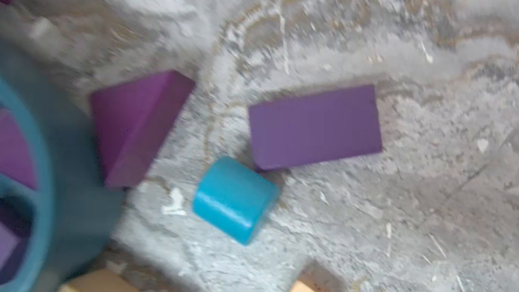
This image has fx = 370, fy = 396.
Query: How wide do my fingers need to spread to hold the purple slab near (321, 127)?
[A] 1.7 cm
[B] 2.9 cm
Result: [B] 2.9 cm
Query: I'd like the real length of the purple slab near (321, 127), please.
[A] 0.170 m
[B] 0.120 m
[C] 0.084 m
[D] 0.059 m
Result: [D] 0.059 m
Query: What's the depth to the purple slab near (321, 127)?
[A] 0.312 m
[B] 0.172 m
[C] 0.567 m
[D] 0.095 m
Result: [B] 0.172 m
